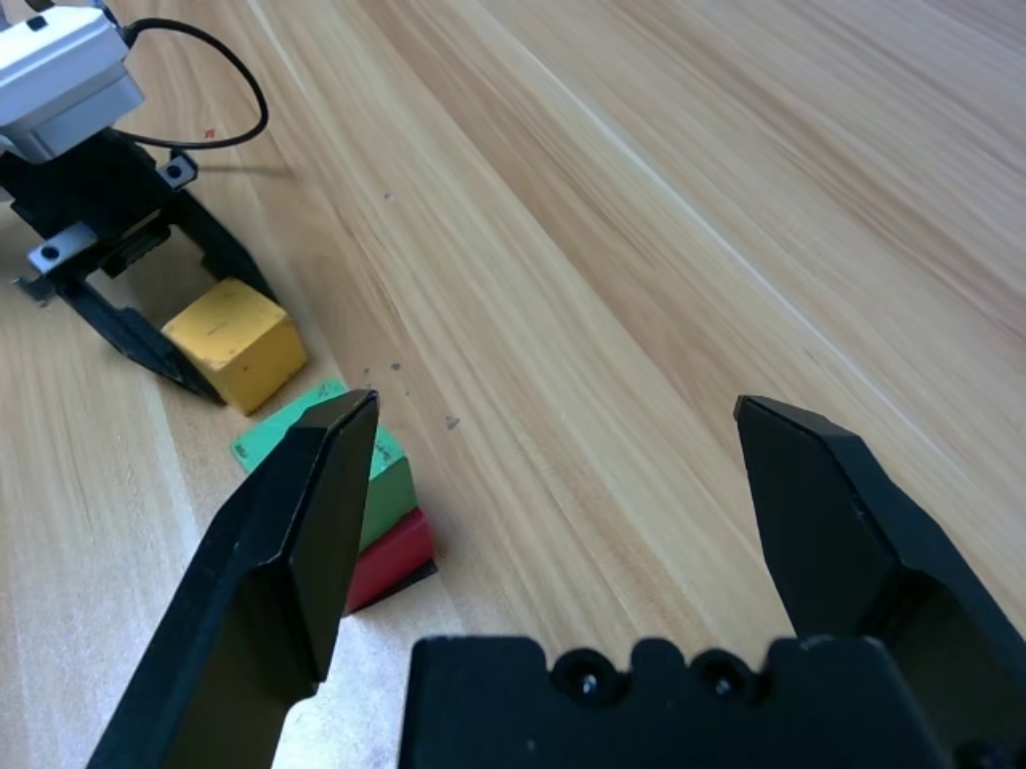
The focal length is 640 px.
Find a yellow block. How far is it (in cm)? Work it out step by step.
Pixel: (233, 332)
Edges: (201, 297), (281, 384)
Apparent size = sqrt((281 - 201)^2 + (384 - 297)^2) = 118 px
True size: about 5.3 cm
Depth = focal length * true size / apparent size = 640 * 5.3 / 118 = 28.7 cm
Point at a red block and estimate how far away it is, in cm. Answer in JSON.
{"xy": [404, 548], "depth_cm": 23.4}
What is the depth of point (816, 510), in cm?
9.8
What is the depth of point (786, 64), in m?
0.450
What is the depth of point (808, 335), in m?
0.319
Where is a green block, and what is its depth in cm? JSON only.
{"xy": [390, 492], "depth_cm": 21.1}
